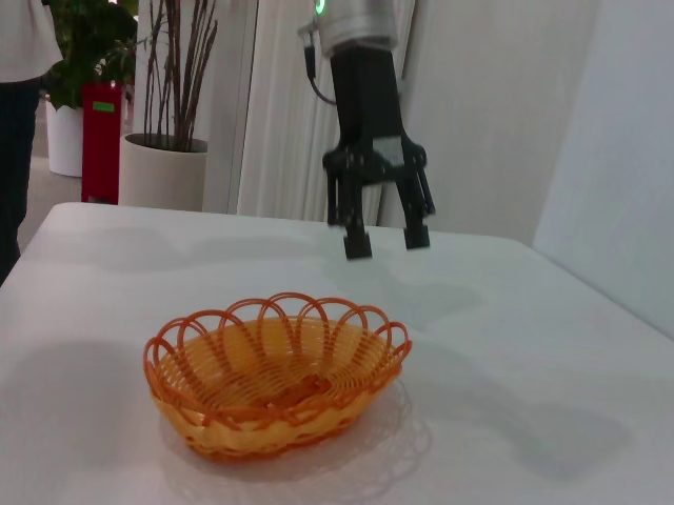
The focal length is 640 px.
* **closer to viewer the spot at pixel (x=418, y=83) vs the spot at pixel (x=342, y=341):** the spot at pixel (x=342, y=341)
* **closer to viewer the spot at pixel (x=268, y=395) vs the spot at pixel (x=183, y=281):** the spot at pixel (x=268, y=395)
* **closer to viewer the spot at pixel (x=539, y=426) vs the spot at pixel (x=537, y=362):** the spot at pixel (x=539, y=426)
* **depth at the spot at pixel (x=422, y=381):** 45 cm
